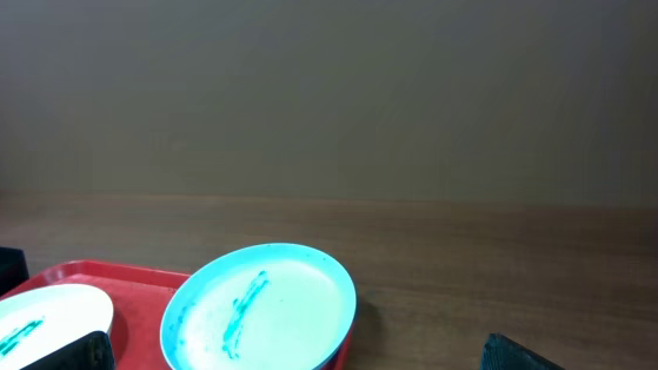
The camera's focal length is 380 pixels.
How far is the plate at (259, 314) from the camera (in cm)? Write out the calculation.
Actual size ≈ 18.0 cm
Opposite edges: (163, 320), (352, 320)
Size in pixels = 352 - 163 = 189 px
Distance = focal length × actual size / size in pixels = 380 × 18.0 / 189 = 36.2 cm
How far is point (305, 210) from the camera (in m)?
0.62
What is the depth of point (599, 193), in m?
0.53
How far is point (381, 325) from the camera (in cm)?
36.4
